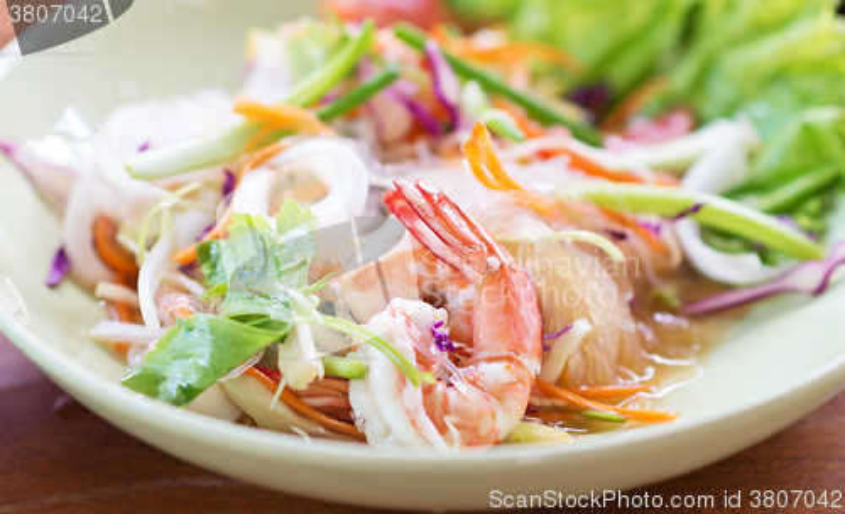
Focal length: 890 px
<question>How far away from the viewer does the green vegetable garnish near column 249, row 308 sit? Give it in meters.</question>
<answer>~0.203m</answer>
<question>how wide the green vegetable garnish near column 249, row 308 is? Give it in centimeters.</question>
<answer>~4.0cm</answer>
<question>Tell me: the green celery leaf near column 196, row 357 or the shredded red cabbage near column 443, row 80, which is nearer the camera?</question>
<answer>the green celery leaf</answer>
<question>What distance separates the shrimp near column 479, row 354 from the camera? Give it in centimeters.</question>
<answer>~20.7cm</answer>
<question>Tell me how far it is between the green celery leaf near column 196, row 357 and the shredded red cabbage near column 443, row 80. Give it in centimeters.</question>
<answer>~15.3cm</answer>
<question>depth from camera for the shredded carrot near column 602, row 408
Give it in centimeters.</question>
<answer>~22.7cm</answer>
